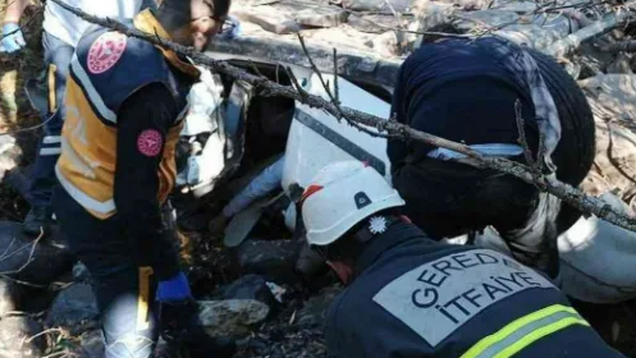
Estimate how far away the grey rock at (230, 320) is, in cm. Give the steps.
Opposite edges: (198, 314), (269, 313)
Actual size: about 28.4 cm
Size in the image = sqrt((269 - 198)^2 + (314 - 313)^2) = 71 px
Focal length: about 890 px
Depth = focal length * actual size / size in the image = 890 * 28.4 / 71 = 356.0 cm
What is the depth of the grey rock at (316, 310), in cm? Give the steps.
Opposite edges: (293, 323), (339, 289)
Actual size: about 24.2 cm
Size in the image = sqrt((339 - 293)^2 + (323 - 289)^2) = 57 px
Depth = focal length * actual size / size in the image = 890 * 24.2 / 57 = 377.9 cm
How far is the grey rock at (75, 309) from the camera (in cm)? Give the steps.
Opposite edges: (46, 315), (99, 315)
Actual size: about 22.3 cm
Size in the image = 99 - 46 = 53 px
Depth = focal length * actual size / size in the image = 890 * 22.3 / 53 = 374.5 cm
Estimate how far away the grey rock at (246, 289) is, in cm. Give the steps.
Opposite edges: (222, 292), (278, 303)
Actual size: about 24.2 cm
Size in the image = sqrt((278 - 222)^2 + (303 - 292)^2) = 57 px
Depth = focal length * actual size / size in the image = 890 * 24.2 / 57 = 377.9 cm
